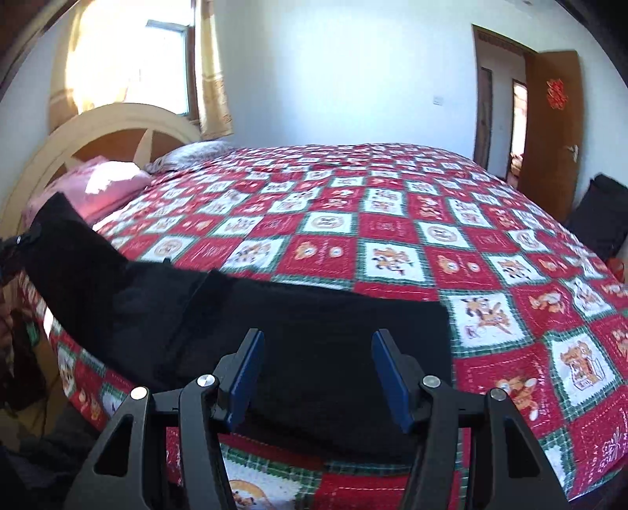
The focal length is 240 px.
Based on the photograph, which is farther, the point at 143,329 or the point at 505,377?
the point at 143,329

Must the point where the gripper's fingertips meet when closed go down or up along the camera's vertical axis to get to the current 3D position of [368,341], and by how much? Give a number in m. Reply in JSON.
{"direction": "down", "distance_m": 0.022}

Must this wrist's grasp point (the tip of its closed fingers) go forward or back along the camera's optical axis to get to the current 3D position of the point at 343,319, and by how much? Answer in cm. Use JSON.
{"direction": "forward", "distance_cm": 7.9}

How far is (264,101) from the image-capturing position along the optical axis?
6.454 ft

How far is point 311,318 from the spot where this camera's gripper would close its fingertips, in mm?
84

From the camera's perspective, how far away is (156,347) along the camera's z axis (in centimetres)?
19.5

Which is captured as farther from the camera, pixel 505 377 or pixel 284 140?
pixel 284 140

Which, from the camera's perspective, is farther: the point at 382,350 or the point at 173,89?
the point at 173,89

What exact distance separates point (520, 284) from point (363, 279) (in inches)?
8.31

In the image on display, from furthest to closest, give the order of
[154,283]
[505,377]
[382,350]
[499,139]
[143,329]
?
1. [499,139]
2. [154,283]
3. [143,329]
4. [505,377]
5. [382,350]

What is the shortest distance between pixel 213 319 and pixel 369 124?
236.7 centimetres

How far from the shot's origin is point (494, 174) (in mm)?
3086

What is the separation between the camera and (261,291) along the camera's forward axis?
0.236 meters

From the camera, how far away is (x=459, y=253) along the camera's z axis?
307mm

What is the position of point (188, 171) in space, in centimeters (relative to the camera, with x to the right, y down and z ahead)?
(-61.3, -47.5, 97.5)

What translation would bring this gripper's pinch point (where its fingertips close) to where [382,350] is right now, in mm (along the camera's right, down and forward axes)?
(28, -1, -31)

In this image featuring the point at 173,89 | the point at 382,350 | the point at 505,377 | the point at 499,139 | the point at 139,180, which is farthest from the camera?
the point at 499,139

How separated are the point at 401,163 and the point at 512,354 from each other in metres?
0.847

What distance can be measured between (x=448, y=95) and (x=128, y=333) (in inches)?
106.01

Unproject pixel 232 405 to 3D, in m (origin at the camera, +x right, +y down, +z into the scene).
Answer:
(-0.027, 0.044, 0.066)

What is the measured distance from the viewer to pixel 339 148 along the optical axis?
1213 millimetres

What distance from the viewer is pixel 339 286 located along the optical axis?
260 millimetres

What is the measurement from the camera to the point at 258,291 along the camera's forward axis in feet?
0.774

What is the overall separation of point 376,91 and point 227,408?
8.200 feet

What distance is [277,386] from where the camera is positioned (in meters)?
0.164

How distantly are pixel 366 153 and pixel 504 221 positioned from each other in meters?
0.771

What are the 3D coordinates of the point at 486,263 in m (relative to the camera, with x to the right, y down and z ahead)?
(0.242, -0.009, 0.280)
